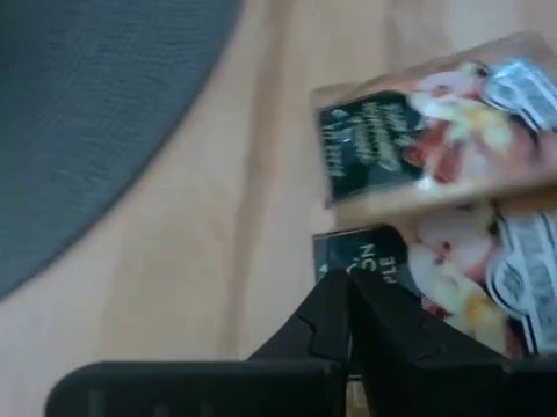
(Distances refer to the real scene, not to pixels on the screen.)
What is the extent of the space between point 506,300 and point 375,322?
33 millimetres

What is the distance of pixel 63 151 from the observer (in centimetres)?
16.7

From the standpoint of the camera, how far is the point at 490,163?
0.09 m

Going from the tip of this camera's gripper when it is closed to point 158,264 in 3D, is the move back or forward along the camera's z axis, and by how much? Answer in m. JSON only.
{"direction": "forward", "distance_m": 0.026}

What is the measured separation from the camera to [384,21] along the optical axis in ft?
0.45

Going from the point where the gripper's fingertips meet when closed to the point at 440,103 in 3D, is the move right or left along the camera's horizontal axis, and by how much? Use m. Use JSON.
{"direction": "right", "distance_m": 0.025}

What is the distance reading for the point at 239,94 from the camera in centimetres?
14.7

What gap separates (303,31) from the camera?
0.15m

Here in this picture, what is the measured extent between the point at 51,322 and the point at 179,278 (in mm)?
53

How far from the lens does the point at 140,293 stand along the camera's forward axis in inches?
5.22

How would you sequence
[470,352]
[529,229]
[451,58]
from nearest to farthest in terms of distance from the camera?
[470,352], [529,229], [451,58]

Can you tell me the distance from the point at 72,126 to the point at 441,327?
0.17m

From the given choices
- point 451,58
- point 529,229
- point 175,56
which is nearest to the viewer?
point 529,229

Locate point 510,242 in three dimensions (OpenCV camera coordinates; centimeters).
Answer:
(5.5, 0.8, 8.5)

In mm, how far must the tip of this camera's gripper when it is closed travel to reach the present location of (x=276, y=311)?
24

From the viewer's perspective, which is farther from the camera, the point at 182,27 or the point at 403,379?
the point at 182,27

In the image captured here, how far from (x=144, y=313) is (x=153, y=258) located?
0.02 m

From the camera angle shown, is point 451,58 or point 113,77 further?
point 113,77

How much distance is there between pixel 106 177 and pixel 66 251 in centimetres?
3.2

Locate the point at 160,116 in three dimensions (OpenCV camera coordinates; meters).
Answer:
(-0.047, -0.037, 0.156)

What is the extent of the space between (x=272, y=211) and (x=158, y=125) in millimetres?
64

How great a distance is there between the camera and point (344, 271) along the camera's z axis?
0.332 ft

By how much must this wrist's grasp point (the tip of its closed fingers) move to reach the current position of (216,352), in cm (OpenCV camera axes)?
(-3.8, 2.4, 0.9)

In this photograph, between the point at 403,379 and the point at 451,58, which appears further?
the point at 451,58

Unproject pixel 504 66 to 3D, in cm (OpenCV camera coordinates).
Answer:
(6.3, -4.0, 9.9)

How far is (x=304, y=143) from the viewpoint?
0.428 ft

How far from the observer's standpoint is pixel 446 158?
9.0 centimetres
